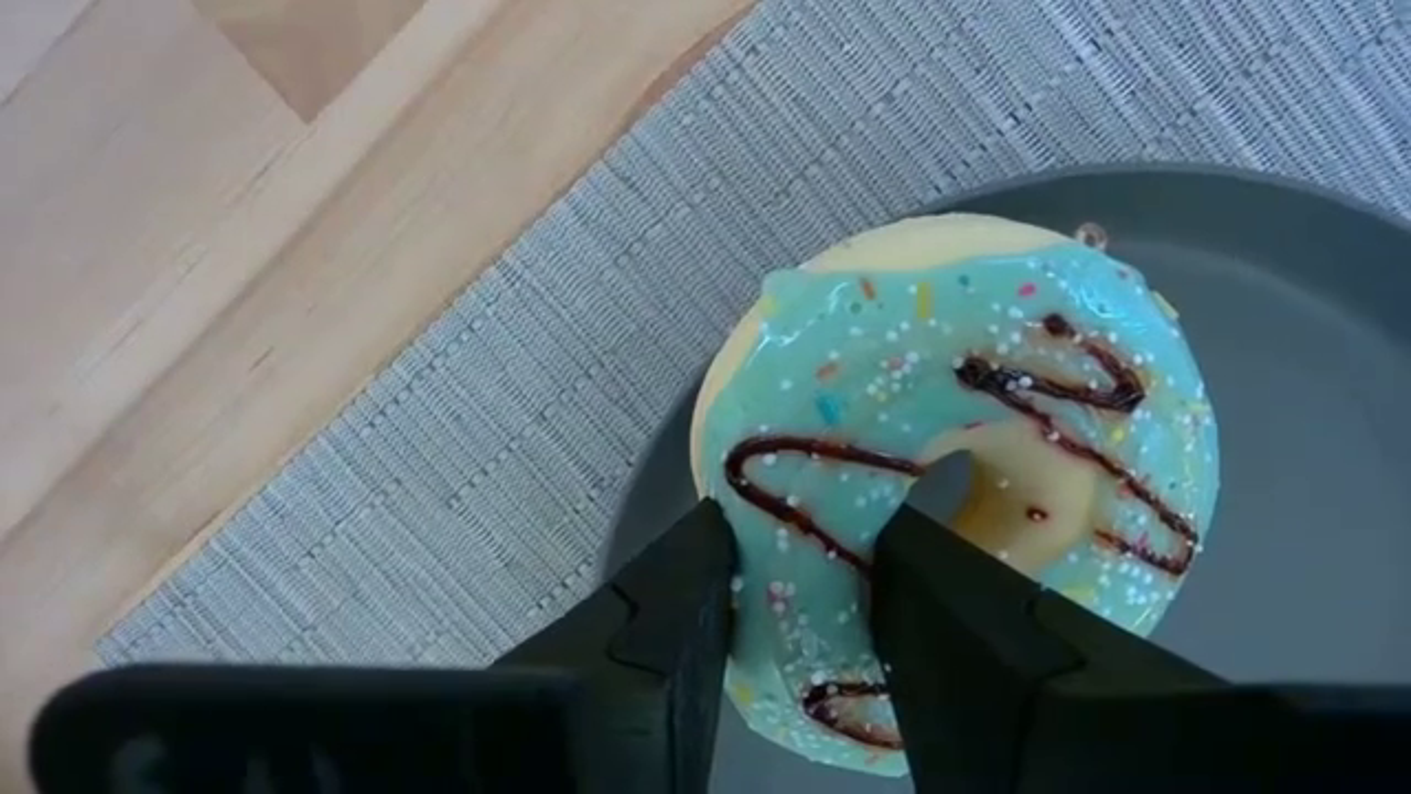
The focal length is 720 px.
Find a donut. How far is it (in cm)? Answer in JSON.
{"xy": [962, 334], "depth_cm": 8.6}
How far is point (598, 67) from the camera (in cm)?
14.1
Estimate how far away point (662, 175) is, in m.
0.144
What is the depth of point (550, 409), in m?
0.152
